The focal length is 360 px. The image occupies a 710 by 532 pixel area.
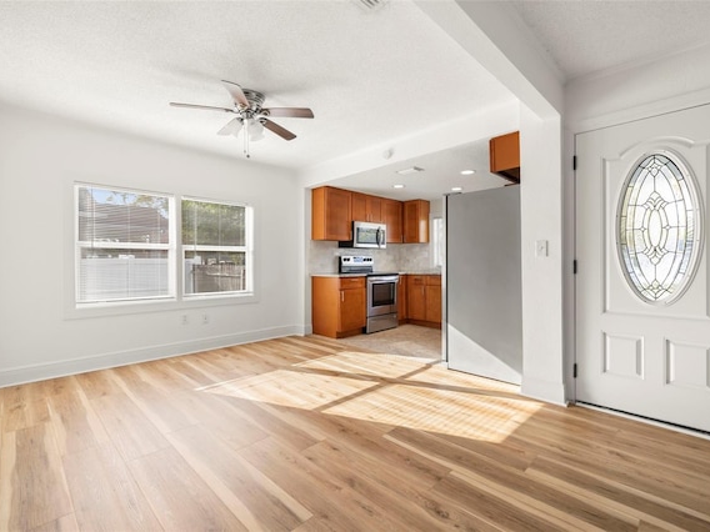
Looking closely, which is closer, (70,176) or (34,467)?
(34,467)

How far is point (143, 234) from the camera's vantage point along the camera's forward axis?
416cm

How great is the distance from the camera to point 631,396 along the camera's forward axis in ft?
8.03

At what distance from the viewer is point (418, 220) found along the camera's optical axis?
664 cm

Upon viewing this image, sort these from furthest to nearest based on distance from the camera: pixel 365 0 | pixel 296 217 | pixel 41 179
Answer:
pixel 296 217, pixel 41 179, pixel 365 0

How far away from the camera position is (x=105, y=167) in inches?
151

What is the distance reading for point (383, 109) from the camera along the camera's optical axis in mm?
3201

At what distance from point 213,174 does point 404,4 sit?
3426mm

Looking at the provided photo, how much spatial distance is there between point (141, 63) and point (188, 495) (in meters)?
2.68

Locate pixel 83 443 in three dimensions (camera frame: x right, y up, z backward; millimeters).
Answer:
(-1642, -1079, -2231)

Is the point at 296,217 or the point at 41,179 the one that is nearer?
the point at 41,179

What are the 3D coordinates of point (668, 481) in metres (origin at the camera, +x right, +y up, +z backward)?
(1.55, -1.07, -1.73)

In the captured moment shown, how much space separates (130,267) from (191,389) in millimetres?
1762

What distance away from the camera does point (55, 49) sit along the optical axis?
2.37 metres

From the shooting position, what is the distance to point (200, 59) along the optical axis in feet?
8.06

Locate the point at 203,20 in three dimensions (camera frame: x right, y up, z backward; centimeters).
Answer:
(-86, 139, -207)

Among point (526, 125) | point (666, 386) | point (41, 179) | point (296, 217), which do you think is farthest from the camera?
point (296, 217)

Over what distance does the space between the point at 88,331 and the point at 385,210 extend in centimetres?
451

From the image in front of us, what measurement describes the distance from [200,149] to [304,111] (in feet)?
7.41

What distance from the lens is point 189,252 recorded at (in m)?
4.52

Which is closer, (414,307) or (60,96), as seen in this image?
(60,96)

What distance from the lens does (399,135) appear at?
12.8ft

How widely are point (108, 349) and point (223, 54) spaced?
318cm
